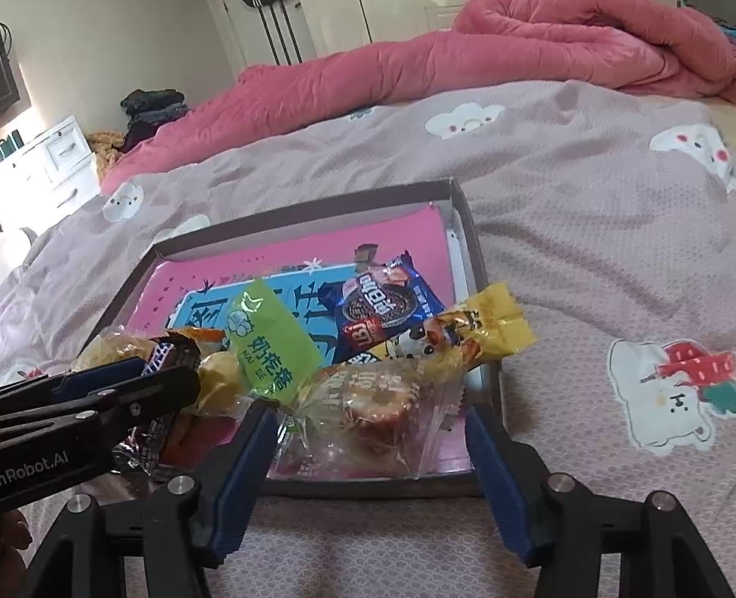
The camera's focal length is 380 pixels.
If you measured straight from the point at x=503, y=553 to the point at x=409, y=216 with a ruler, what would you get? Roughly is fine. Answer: 24 centimeters
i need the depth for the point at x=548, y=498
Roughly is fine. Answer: 7 centimeters
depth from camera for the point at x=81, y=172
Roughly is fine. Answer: 124 centimeters
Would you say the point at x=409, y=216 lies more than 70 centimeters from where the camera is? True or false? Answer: false
